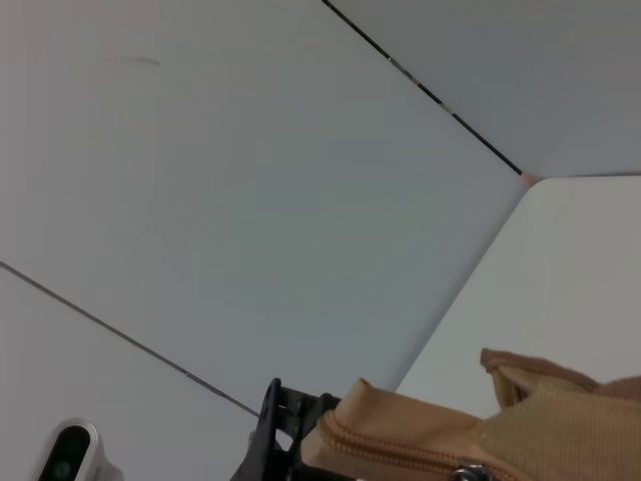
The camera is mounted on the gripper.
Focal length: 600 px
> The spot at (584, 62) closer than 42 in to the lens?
yes
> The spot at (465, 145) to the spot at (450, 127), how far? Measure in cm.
Close to 2.8 cm.
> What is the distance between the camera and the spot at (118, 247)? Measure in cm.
59.8 cm from the camera.
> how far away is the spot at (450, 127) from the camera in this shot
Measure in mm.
Estimated at 688 mm.
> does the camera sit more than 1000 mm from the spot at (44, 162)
no
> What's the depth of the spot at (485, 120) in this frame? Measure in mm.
Estimated at 658 mm.
